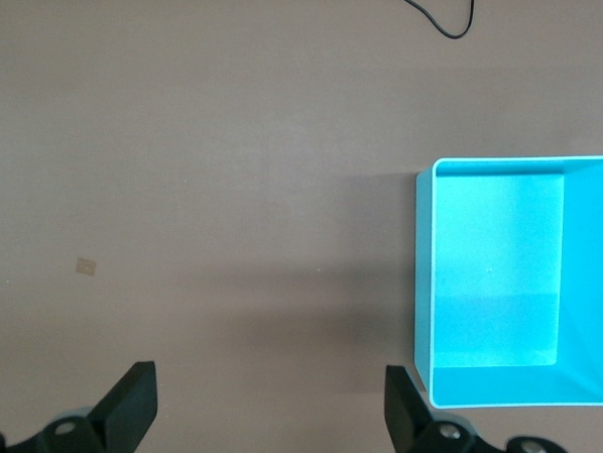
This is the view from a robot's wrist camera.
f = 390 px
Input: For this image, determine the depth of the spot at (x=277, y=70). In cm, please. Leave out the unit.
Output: 57.0
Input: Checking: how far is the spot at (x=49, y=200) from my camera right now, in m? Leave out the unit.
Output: 0.580
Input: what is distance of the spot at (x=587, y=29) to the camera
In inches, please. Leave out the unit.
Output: 22.3
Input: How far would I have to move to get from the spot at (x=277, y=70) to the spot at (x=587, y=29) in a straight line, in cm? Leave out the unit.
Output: 45.2
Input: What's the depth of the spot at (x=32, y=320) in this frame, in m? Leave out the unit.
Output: 0.590
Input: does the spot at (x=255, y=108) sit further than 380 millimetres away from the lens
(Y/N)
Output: Y.
